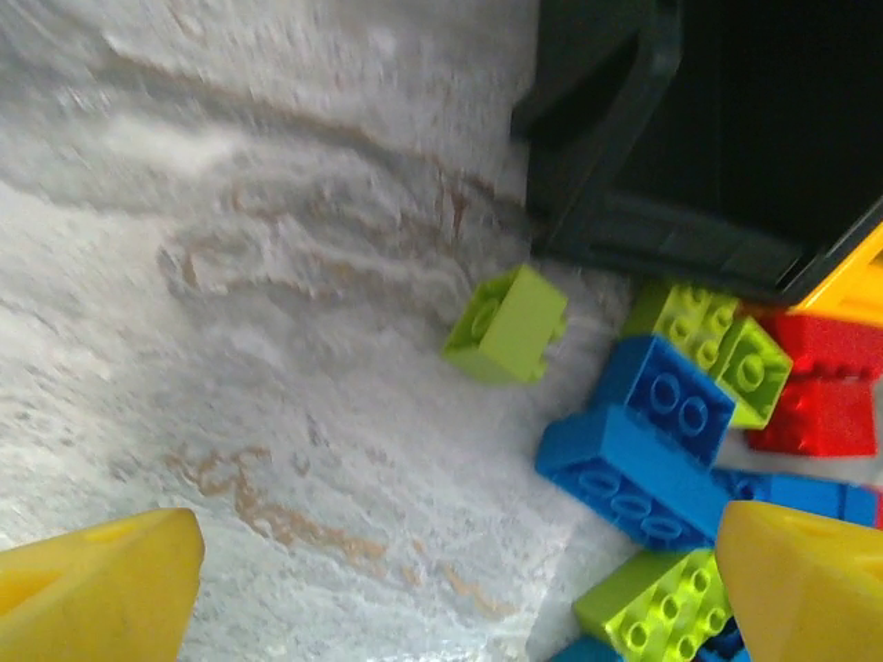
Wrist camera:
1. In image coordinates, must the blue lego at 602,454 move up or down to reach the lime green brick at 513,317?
Up
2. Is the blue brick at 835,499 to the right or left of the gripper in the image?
Right
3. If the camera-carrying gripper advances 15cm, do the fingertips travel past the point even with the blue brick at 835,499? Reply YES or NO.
YES
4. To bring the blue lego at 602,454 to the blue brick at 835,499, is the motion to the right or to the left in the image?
Right
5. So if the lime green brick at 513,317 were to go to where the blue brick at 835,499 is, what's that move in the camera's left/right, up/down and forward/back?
Right by 13.5cm, down by 7.1cm and forward by 4.9cm
